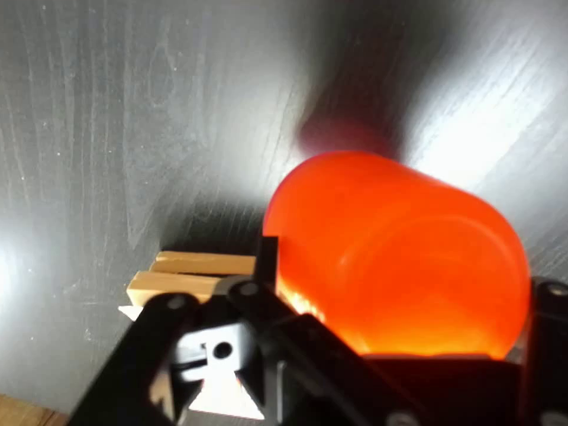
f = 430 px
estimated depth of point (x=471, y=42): 19.2 centimetres.
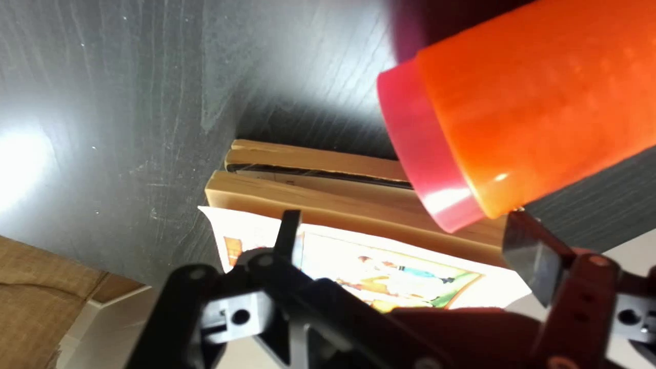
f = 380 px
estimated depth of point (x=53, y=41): 21.3 centimetres.
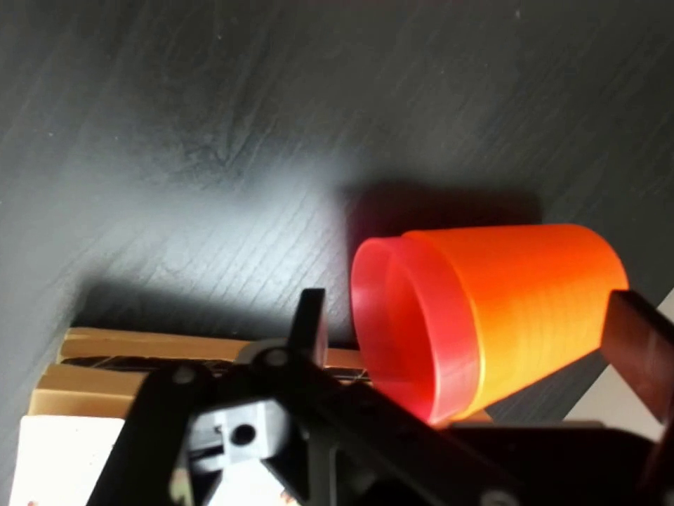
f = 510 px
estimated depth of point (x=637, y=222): 27.2 centimetres.
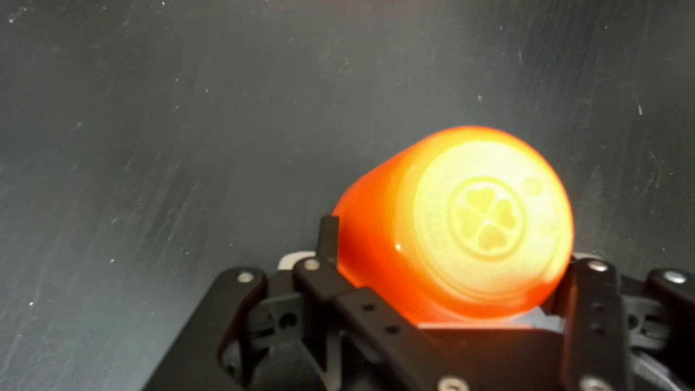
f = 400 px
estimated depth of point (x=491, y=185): 12.6 centimetres.
